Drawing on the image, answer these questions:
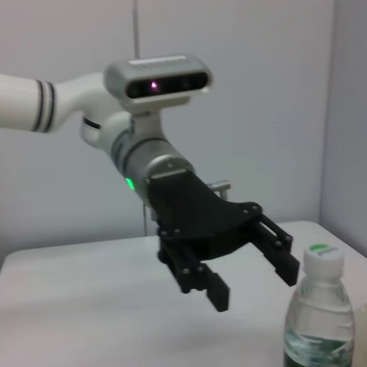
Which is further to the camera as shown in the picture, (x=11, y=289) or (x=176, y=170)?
(x=11, y=289)

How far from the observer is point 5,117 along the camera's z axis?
0.451m

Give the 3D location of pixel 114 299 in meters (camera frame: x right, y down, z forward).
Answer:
(-0.098, 0.166, 0.665)

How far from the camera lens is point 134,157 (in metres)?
0.435

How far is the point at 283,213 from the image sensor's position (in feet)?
3.121

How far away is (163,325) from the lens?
0.600 meters

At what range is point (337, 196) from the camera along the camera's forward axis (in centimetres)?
88.7

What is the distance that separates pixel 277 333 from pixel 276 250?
0.248m

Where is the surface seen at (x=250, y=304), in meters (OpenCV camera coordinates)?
(0.094, 0.169, 0.647)

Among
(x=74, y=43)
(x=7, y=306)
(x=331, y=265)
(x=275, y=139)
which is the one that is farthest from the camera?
(x=275, y=139)

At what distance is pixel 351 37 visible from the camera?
0.796 meters

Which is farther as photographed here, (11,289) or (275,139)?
(275,139)

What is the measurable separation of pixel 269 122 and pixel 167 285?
379 mm

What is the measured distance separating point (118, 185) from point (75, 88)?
394mm

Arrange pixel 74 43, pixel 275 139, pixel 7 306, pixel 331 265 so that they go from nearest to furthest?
pixel 331 265 → pixel 7 306 → pixel 74 43 → pixel 275 139

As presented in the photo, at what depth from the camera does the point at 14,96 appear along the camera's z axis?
1.469ft

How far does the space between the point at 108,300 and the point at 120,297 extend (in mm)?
19

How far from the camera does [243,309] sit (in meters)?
0.634

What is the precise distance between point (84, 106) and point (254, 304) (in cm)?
35.9

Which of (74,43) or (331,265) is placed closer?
(331,265)

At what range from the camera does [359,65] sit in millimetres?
781

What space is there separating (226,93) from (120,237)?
0.337 meters

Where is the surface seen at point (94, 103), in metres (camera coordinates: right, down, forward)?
(-0.093, -0.084, 0.486)
